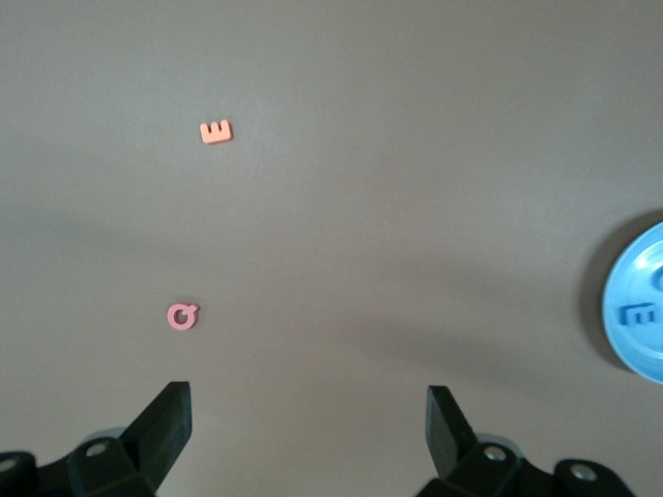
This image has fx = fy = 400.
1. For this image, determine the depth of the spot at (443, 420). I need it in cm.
Around 13 cm.
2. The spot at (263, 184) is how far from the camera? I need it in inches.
The depth is 18 in.
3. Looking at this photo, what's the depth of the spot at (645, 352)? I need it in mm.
Its depth is about 453 mm.
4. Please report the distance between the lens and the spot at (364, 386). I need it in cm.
Somewhere near 48 cm.
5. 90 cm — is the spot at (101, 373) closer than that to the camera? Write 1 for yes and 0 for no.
1
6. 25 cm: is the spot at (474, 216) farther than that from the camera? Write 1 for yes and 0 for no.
1
